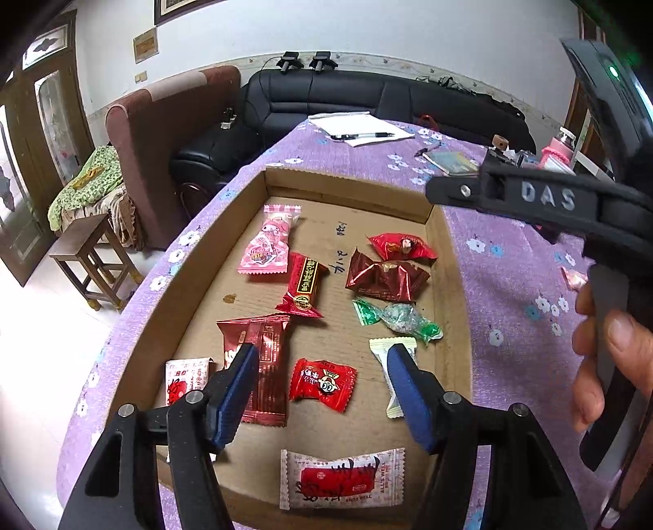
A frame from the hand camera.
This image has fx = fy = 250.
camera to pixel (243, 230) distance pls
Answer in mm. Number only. 246
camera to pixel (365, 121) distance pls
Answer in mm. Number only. 509
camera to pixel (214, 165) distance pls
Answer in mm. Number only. 993
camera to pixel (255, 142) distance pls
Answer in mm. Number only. 1226
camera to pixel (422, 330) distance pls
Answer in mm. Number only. 167
